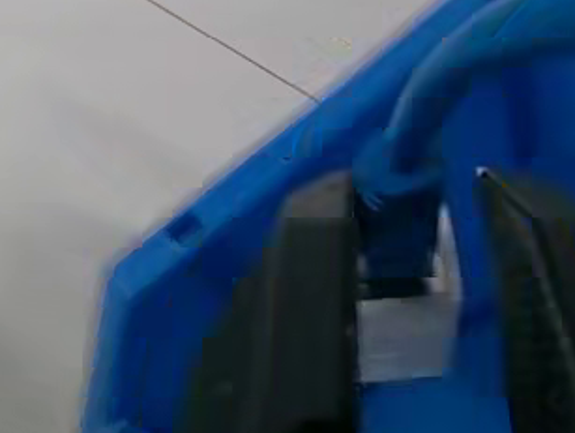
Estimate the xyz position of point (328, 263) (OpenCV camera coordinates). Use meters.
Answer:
(0.004, 0.004, 0.073)

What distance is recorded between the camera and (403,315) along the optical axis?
0.099 metres

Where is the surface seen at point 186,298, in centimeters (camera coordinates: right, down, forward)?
(-2.1, 1.7, 16.1)

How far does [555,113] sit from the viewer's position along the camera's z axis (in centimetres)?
19.0

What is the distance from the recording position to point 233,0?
1.093 feet

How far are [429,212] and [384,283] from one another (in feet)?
0.045

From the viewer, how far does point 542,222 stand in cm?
7.5

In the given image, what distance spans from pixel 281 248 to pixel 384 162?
0.062 ft

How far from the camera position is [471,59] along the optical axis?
0.064 metres

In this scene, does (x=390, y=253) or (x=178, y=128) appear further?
(x=178, y=128)

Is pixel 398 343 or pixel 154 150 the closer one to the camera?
pixel 398 343

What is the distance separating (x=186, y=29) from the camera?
33.2cm

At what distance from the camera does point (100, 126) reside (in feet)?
1.036

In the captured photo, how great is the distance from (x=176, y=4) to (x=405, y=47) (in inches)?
8.19

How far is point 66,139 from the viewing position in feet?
1.042

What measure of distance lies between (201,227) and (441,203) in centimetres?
7.9

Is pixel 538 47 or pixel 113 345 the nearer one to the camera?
pixel 538 47

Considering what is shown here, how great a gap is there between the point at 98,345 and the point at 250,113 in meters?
0.151

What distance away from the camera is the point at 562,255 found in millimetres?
72

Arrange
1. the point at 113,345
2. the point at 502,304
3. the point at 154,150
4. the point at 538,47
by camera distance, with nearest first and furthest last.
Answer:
the point at 538,47 → the point at 502,304 → the point at 113,345 → the point at 154,150

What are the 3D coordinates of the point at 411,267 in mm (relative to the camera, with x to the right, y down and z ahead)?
(16, 6, 96)

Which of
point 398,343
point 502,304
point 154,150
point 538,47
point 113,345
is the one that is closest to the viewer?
point 538,47

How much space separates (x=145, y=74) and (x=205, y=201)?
0.181m
